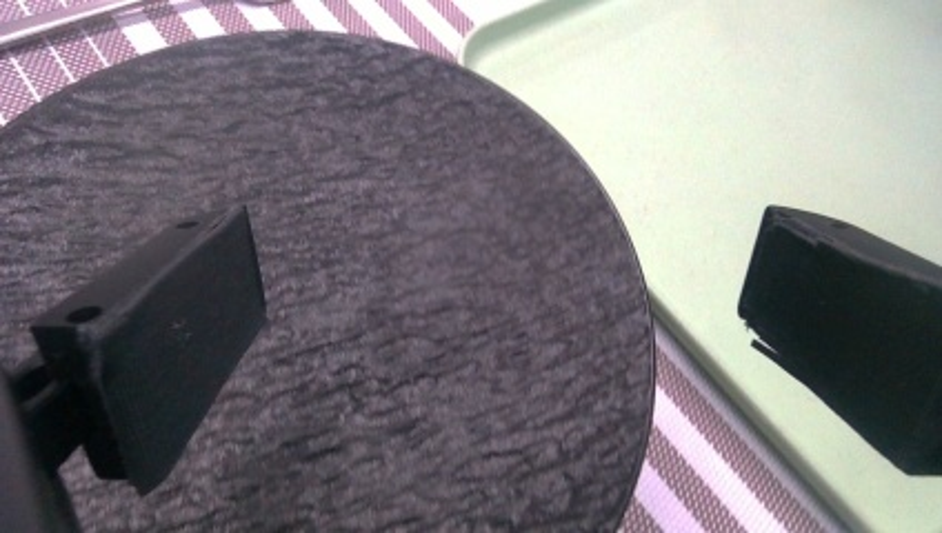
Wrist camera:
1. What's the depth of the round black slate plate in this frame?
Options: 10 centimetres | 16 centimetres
16 centimetres
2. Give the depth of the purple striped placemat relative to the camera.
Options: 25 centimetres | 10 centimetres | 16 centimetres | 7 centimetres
16 centimetres
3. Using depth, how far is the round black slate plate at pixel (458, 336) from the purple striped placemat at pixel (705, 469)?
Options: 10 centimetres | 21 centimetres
10 centimetres
